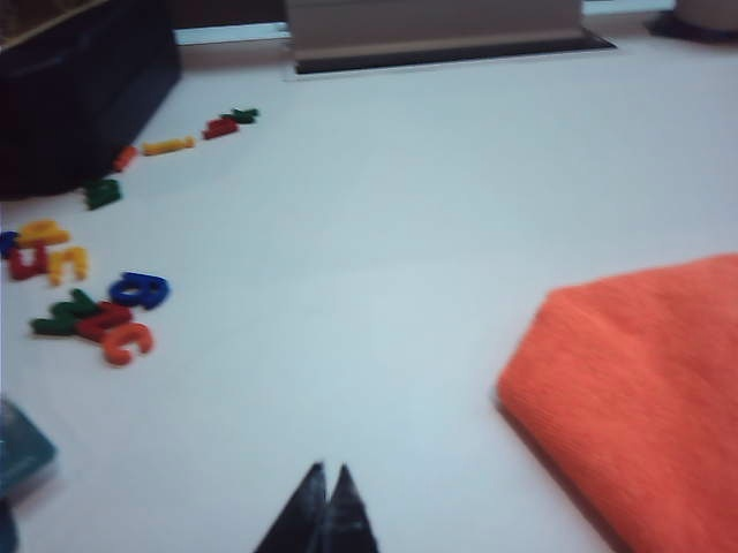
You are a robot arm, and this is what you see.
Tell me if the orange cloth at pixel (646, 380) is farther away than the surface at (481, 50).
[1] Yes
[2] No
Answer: [2]
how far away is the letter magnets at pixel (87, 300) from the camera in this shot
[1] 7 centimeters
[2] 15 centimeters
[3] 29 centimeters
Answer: [3]
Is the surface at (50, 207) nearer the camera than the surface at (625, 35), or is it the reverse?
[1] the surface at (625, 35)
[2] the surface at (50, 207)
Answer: [2]
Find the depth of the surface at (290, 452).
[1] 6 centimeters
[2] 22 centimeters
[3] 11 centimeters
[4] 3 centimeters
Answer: [2]
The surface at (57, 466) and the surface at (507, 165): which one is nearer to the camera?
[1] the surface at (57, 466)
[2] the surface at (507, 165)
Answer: [1]
